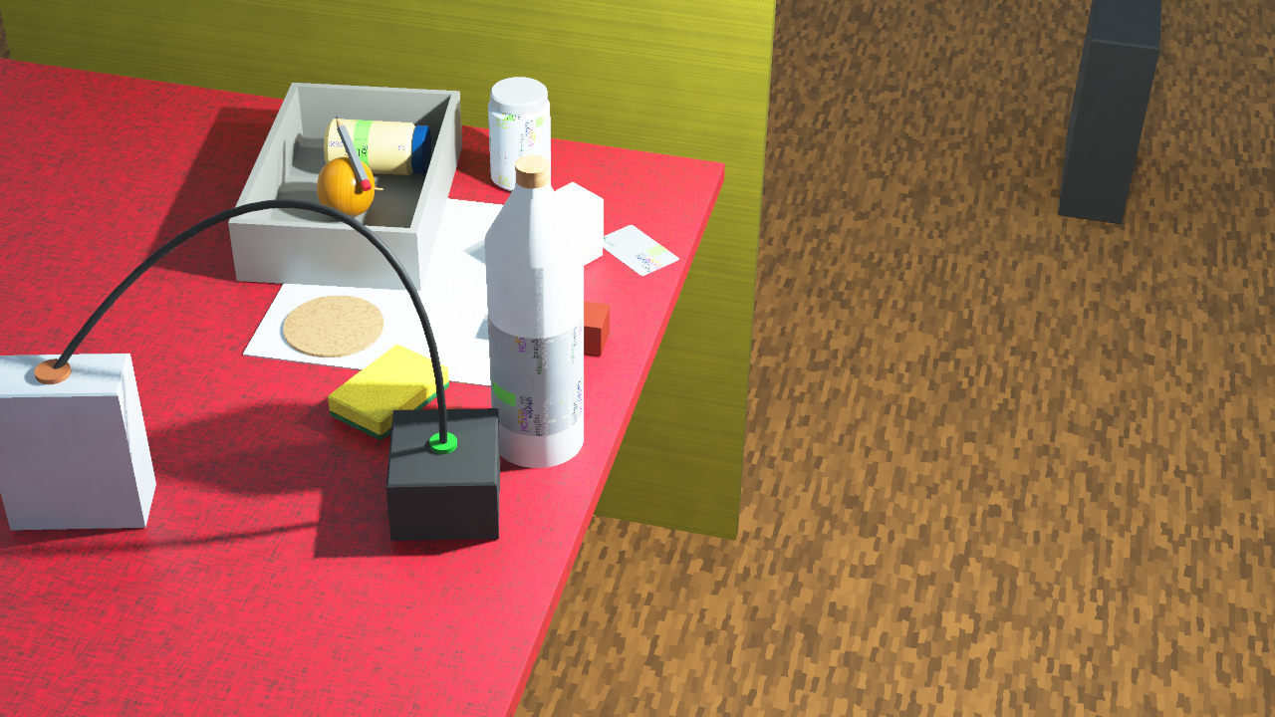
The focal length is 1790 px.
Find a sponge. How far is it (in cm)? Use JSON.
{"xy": [385, 390], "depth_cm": 174.4}
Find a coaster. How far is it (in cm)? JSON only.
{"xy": [334, 326], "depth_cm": 186.0}
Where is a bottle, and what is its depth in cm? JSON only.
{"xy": [536, 322], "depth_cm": 159.4}
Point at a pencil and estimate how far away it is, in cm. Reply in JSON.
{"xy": [353, 155], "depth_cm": 198.0}
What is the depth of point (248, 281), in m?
1.927
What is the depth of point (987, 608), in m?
2.718
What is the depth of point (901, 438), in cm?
302.9
